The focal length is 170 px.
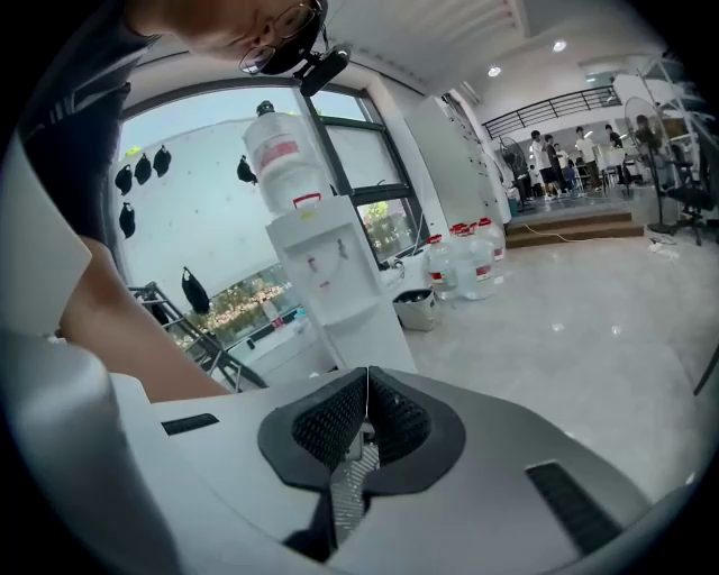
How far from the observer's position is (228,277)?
2.865 feet

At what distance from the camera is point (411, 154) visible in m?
1.53

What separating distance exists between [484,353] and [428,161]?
5.840 ft

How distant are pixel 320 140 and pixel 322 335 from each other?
153.7 cm

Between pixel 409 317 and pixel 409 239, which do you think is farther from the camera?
pixel 409 239

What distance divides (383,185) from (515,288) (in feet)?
4.74

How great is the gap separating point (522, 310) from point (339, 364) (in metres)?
1.03

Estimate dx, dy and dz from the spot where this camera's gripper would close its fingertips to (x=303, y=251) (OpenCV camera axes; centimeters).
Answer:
(-20.2, -16.9, 41.3)

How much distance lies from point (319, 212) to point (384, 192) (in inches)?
50.27

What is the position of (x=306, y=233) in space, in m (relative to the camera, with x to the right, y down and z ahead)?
(-0.199, -0.172, 0.508)

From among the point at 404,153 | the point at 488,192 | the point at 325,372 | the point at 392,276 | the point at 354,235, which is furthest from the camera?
the point at 404,153

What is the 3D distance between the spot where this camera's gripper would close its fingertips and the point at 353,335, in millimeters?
510

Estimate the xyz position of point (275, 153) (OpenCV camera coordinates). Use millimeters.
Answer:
(-330, -475, 465)

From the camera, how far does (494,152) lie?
4187 millimetres

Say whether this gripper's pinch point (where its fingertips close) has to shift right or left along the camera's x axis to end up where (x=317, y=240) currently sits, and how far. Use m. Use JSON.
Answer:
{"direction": "left", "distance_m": 0.159}

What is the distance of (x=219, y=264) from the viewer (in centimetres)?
84.0

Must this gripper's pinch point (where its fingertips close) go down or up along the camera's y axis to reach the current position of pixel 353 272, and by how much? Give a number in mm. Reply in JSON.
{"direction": "up", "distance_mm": 104}

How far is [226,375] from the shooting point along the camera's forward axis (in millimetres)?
565

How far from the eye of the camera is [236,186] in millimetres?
866

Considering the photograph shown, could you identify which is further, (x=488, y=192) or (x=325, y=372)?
(x=488, y=192)

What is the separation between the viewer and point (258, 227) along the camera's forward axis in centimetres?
97.5

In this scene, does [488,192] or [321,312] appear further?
[488,192]

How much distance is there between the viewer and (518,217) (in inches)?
76.39

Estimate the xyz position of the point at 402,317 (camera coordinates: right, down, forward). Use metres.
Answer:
(0.223, 0.200, 1.103)

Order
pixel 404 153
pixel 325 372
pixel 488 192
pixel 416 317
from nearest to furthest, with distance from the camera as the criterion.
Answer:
pixel 325 372 → pixel 416 317 → pixel 488 192 → pixel 404 153

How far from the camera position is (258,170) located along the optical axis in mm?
500

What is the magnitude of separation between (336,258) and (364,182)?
1222mm
